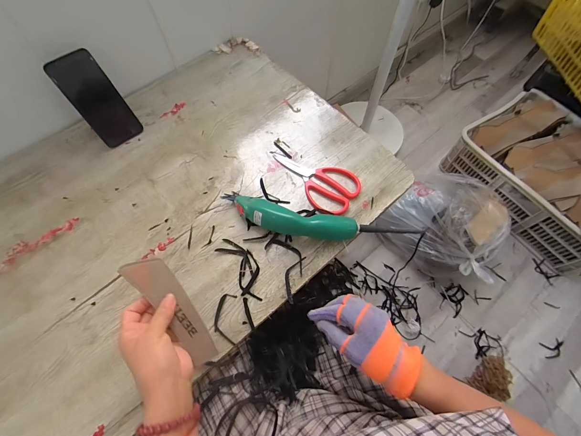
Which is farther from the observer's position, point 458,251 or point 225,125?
point 458,251

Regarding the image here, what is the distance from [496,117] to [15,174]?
1.498 meters

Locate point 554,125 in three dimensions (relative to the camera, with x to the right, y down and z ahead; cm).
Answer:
(94.0, -33.0, 100.0)

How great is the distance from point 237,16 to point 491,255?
3.964 ft

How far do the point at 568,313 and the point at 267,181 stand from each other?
116.6cm

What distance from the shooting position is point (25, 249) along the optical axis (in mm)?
505

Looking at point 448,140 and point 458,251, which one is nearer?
point 458,251

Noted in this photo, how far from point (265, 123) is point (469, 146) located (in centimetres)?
84.1

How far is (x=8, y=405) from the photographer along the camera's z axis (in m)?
0.402

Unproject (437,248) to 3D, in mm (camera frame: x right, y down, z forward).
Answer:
(456, 94, 872)

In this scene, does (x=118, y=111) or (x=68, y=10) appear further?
(x=118, y=111)

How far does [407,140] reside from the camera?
1320 mm

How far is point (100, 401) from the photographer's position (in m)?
0.400

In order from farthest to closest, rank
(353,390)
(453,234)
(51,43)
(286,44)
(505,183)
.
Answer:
(286,44) → (505,183) → (453,234) → (51,43) → (353,390)

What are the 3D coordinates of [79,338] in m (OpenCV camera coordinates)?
(-0.329, 0.187, 0.436)

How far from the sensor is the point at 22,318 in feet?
1.489

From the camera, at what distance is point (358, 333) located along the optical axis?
342 millimetres

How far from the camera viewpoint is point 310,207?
1.752ft

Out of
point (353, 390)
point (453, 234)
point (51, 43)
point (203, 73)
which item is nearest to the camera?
point (353, 390)

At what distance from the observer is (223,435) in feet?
1.297

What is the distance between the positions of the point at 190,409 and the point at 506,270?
115.6 cm

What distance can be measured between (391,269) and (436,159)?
0.557m

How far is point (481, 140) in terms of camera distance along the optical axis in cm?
106.7
